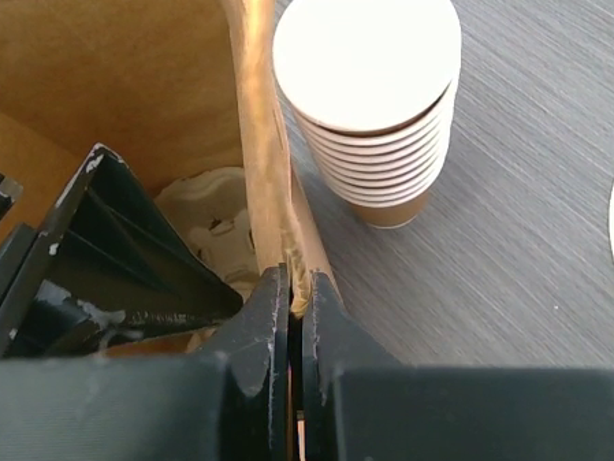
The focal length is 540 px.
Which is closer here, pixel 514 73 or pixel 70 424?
pixel 70 424

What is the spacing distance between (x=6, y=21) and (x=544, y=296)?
376 mm

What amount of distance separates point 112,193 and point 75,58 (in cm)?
11.8

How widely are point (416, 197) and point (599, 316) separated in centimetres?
16.0

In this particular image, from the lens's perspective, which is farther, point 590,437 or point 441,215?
point 441,215

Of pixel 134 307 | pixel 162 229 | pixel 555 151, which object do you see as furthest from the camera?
pixel 555 151

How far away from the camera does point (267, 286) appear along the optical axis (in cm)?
12.7

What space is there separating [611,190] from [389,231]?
6.87 inches

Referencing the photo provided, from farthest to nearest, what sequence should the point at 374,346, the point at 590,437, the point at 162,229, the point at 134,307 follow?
the point at 162,229 → the point at 134,307 → the point at 374,346 → the point at 590,437

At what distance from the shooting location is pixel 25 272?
4.76 inches

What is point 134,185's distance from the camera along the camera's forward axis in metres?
0.180

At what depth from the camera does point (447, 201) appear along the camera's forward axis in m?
0.433

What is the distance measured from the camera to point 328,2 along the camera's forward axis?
0.255m

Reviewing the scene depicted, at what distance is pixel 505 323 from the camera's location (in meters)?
0.396

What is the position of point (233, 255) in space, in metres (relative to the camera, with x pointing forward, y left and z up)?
(0.411, 0.056, -0.019)

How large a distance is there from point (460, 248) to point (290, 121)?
18.5 cm

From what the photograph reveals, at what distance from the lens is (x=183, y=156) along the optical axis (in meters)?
0.372

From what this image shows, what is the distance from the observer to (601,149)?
0.422m

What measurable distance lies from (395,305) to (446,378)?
389 mm

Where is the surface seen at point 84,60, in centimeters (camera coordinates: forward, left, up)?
(26.0, 10.9, 8.3)

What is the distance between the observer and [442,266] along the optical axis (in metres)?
0.418

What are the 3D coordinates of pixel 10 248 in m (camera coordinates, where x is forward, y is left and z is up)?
(0.121, 0.068, -0.004)
